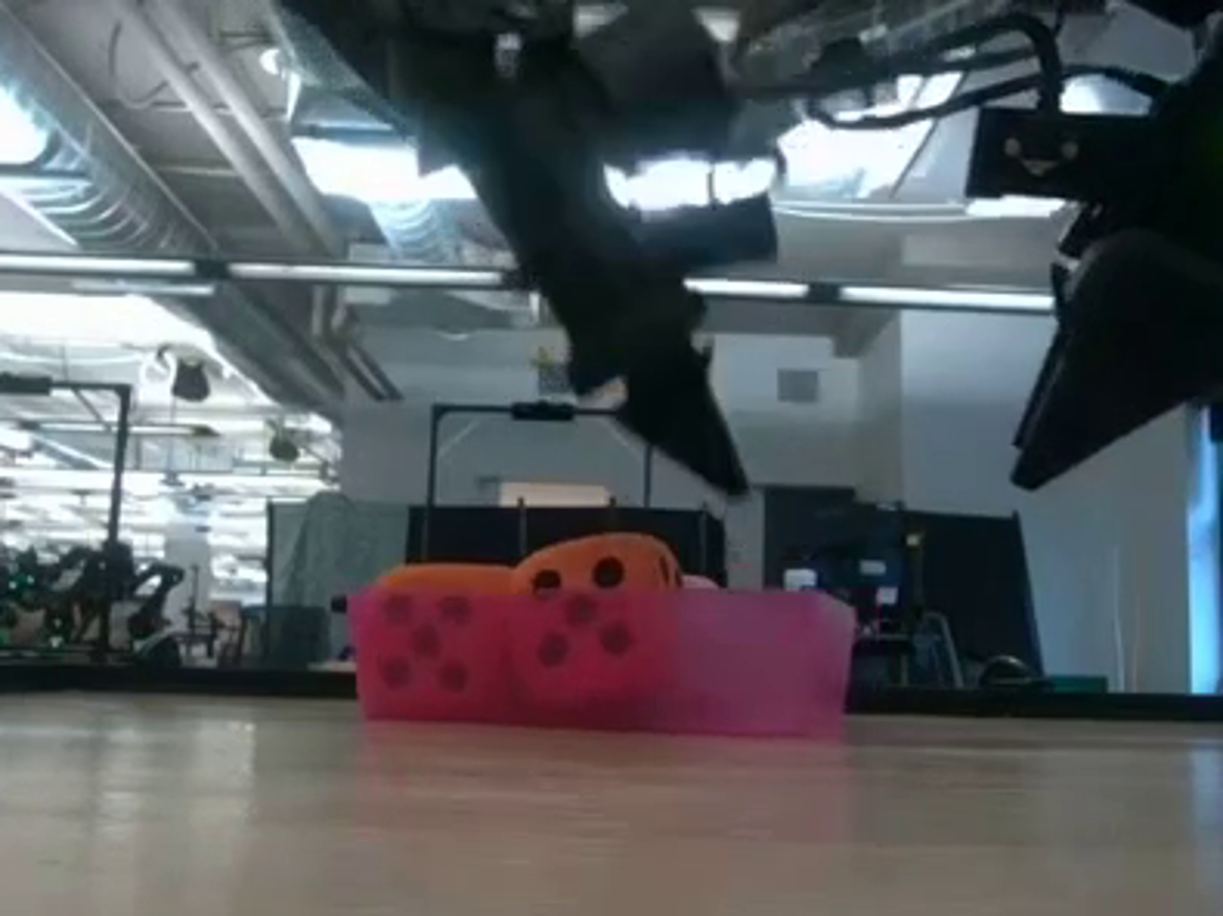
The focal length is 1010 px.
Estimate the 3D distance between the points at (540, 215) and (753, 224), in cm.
9.6
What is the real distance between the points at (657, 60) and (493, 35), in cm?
7.6
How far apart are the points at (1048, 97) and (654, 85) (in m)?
0.197
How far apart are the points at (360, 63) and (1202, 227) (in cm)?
36.5
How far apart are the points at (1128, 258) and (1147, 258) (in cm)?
0.5
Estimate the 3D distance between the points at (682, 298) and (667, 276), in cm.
6.2
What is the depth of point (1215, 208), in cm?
33.7
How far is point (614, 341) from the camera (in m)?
0.403
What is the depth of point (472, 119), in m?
0.446
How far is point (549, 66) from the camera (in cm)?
47.6
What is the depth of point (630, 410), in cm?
47.2
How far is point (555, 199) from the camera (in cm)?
45.2
